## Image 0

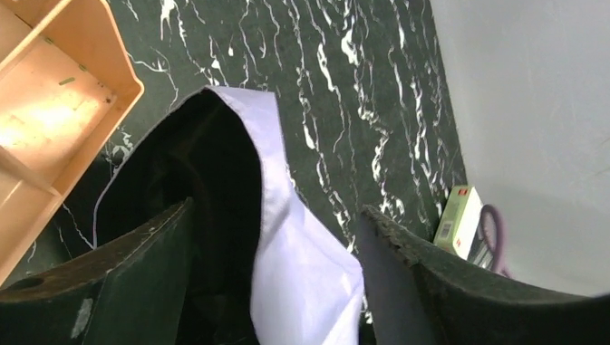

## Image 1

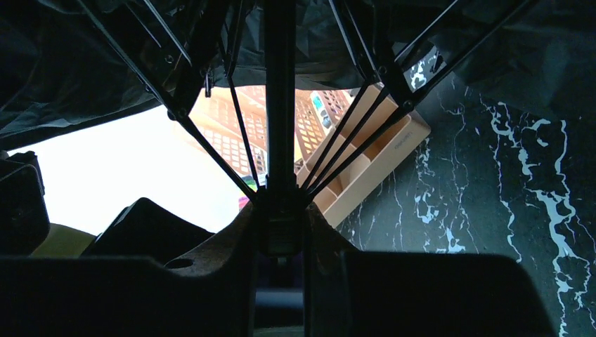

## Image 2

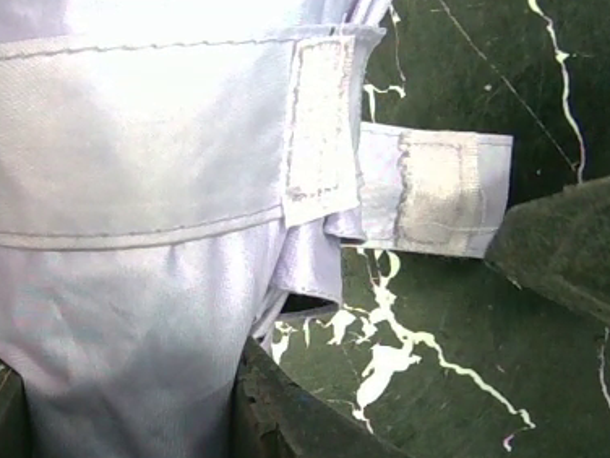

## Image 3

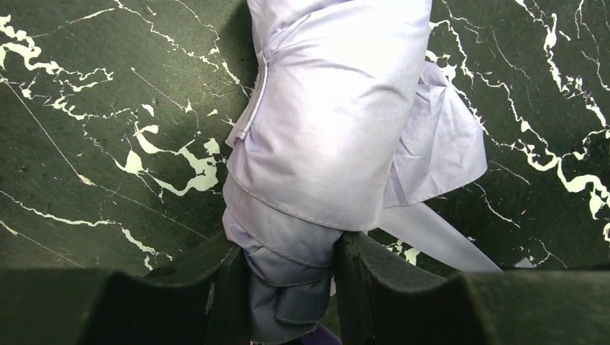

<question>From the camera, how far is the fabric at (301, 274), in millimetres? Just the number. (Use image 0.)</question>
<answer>188</answer>
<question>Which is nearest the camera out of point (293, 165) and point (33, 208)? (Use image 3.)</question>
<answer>point (293, 165)</answer>
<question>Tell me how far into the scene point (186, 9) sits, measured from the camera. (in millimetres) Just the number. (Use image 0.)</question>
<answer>306</answer>
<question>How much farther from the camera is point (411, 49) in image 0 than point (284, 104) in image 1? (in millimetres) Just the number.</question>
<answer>447</answer>
